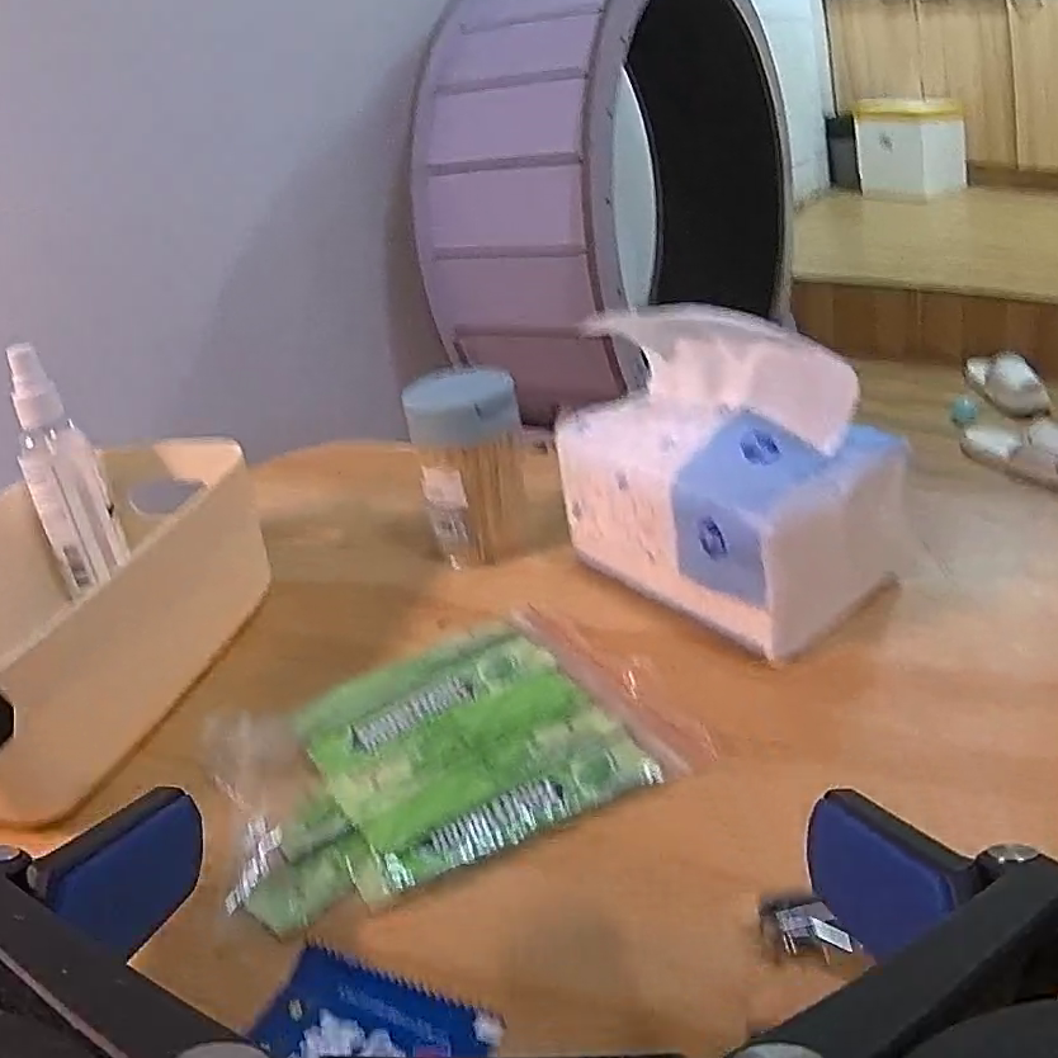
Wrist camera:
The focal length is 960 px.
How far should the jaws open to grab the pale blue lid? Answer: 4.4 cm.
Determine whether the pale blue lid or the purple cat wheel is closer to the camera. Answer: The pale blue lid.
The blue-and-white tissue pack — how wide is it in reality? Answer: 12.7 cm.
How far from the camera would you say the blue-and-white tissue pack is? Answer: 29.6 cm.
